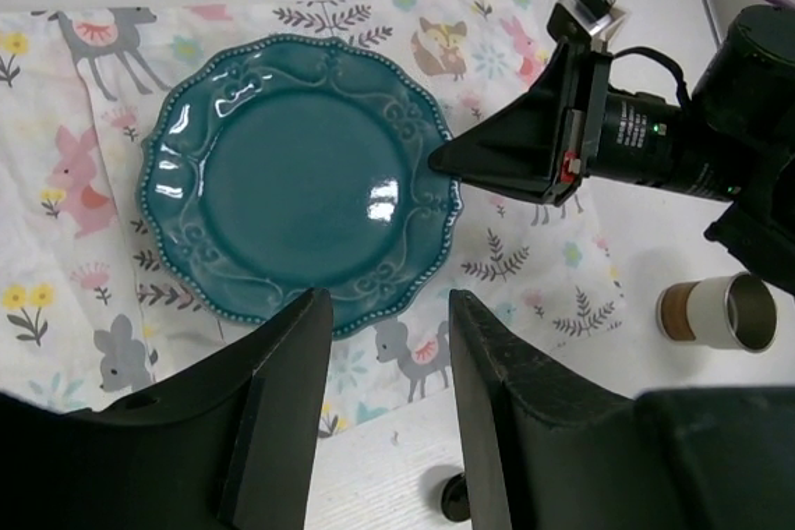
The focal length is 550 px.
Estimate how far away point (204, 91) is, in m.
0.344
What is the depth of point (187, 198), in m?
0.334
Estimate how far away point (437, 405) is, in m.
0.449
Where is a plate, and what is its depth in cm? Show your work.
Position in the image: (288, 182)
Edges: (146, 158), (460, 207)
Span in the image = sqrt((460 - 146)**2 + (207 - 158)**2) = 318 px
Actual span ~ 19.7 cm
Depth = focal length * actual span / span in the image = 550 * 19.7 / 318 = 34.1 cm
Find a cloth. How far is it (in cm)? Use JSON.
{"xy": [74, 318], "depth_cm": 35.1}
